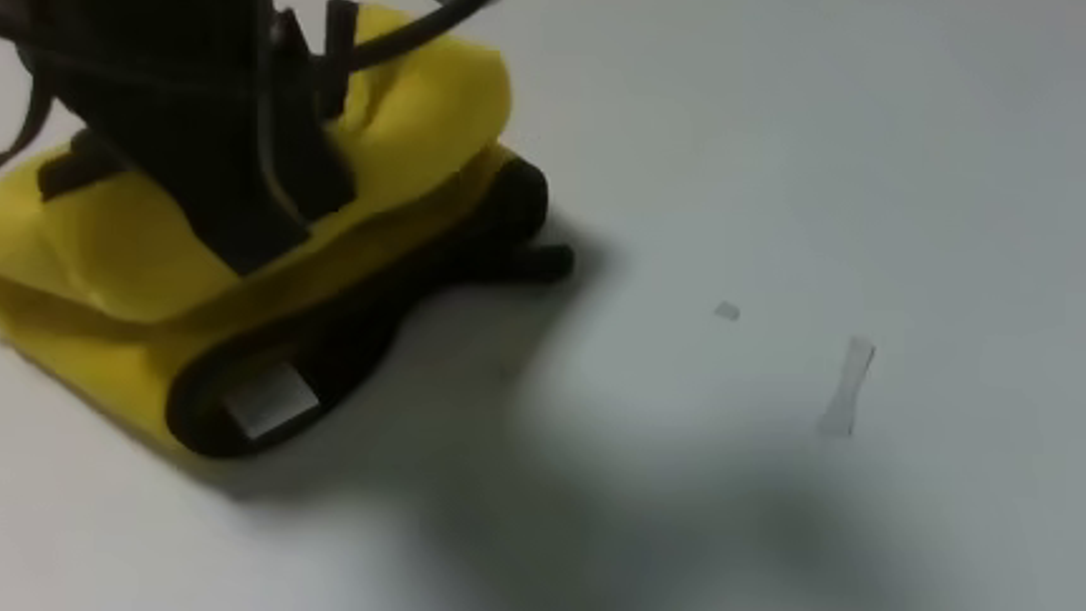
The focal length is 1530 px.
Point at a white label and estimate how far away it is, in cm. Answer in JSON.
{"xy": [274, 400], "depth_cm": 45.9}
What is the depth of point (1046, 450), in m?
0.455
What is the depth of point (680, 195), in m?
0.535
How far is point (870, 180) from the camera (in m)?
0.536
